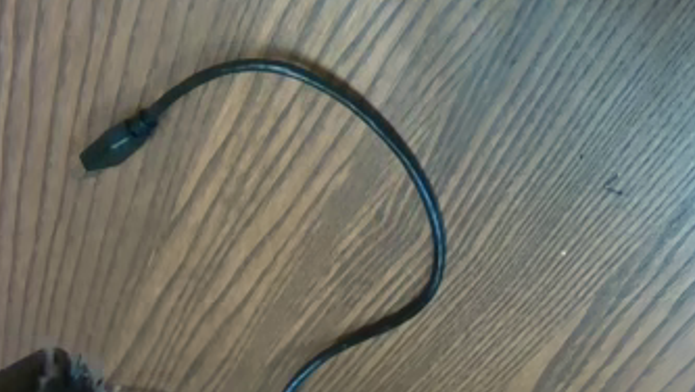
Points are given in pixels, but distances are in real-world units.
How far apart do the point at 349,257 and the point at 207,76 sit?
94 mm

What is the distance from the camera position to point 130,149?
29.4 cm

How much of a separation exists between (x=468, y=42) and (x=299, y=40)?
6.2 cm

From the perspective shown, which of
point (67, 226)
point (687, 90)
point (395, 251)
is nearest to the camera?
point (687, 90)

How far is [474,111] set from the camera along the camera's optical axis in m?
0.241

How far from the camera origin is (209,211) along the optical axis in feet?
0.988

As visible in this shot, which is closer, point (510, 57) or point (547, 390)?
point (510, 57)

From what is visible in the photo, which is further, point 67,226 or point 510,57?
point 67,226

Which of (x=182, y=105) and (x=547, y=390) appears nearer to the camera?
(x=182, y=105)

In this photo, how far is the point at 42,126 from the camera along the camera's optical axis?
0.303m

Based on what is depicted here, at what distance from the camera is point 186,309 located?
13.28 inches

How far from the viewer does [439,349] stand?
1.002 ft

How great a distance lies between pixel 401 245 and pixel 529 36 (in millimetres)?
103

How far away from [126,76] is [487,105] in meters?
0.143

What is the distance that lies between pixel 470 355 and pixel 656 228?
0.337 ft

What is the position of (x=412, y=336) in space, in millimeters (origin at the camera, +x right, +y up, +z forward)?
(30, -62, 306)

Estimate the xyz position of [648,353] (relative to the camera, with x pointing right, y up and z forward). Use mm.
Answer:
(125, -66, 274)

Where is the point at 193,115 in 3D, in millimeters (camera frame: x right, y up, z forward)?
(-60, 32, 278)

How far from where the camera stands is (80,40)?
10.82 inches

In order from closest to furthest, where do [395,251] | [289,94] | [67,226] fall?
1. [289,94]
2. [395,251]
3. [67,226]

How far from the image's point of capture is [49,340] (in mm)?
379

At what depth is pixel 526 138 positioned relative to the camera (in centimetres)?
24.0

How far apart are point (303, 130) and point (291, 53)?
3.2 centimetres
